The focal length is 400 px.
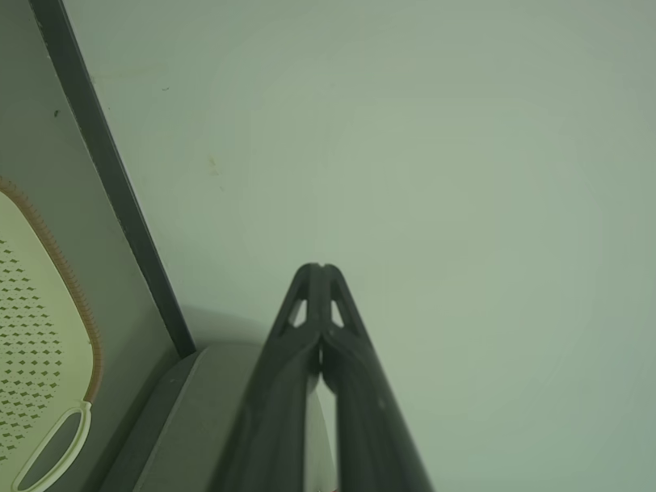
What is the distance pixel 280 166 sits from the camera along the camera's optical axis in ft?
2.043

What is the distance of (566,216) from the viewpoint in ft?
1.909

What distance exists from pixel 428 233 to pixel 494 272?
0.126 meters

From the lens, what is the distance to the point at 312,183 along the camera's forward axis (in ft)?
2.080

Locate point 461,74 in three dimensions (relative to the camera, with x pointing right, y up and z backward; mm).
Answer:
(175, 224, -523)

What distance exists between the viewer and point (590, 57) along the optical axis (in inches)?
19.91

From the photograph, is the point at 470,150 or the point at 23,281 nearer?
the point at 23,281

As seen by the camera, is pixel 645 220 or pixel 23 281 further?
pixel 645 220

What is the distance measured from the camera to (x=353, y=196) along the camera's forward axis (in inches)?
25.20

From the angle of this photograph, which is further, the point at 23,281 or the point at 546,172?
the point at 546,172

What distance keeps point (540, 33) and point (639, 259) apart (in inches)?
14.32

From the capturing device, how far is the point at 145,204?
26.33 inches

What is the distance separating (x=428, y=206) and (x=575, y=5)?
1.001ft

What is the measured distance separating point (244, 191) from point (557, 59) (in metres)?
0.474

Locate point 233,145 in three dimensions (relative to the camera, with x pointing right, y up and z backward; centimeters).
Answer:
(-14.6, 15.5, -61.0)

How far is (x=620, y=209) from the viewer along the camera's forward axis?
566mm

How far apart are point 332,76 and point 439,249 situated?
31.1cm

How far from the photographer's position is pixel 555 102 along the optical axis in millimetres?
524

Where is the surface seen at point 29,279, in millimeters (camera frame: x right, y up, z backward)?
(-301, -34, -377)

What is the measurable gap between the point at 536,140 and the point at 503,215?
0.114m

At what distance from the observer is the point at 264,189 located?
638mm
